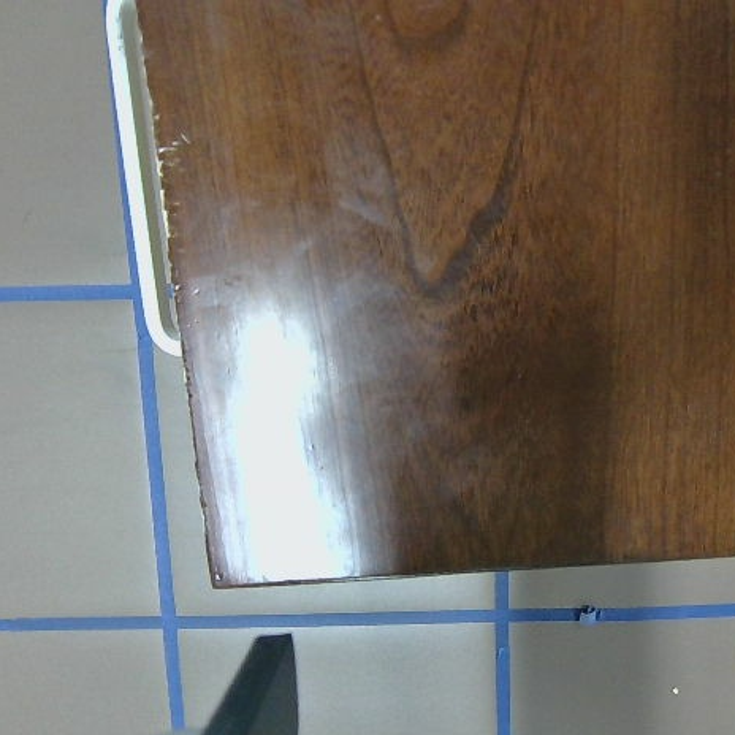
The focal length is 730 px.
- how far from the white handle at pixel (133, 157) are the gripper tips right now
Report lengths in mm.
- 296 millimeters
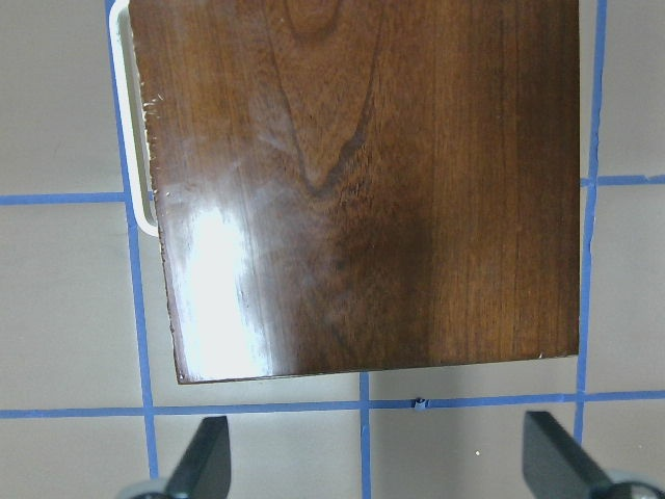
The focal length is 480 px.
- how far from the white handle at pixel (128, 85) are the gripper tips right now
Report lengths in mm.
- 296 millimeters
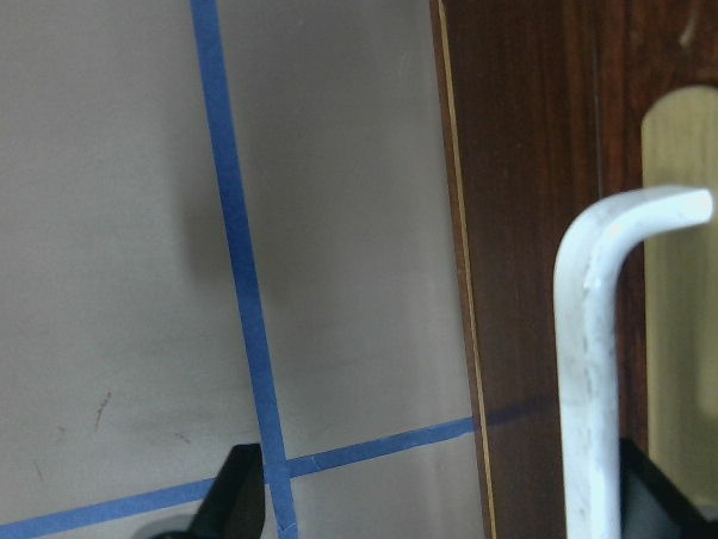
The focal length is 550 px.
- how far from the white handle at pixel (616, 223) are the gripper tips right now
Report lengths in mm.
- 87 millimeters
